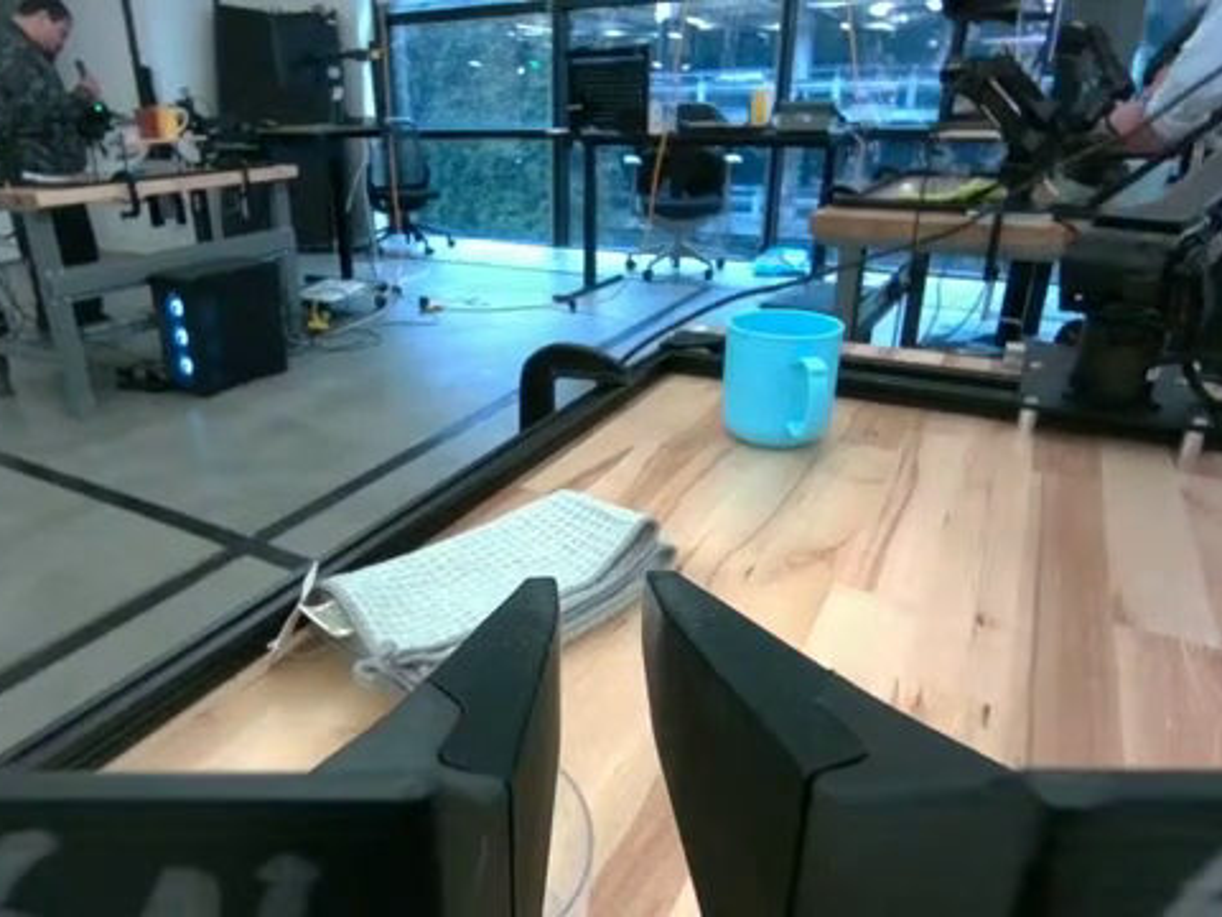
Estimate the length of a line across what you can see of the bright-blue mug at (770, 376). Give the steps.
True span: about 8.0 cm
Endpoints: (724, 371), (835, 385)
Apparent span = sqrt((835 - 724)^2 + (385 - 371)^2) = 112 px
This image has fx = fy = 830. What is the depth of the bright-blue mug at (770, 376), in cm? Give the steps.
Distance = focal length * true span / apparent span = 830 * 8.0 / 112 = 59.3 cm
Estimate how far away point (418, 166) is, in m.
5.600
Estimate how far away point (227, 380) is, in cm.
353.0
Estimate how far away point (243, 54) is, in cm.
378.4
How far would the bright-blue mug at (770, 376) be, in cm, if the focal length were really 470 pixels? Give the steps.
Distance = focal length * true span / apparent span = 470 * 8.0 / 112 = 33.6 cm
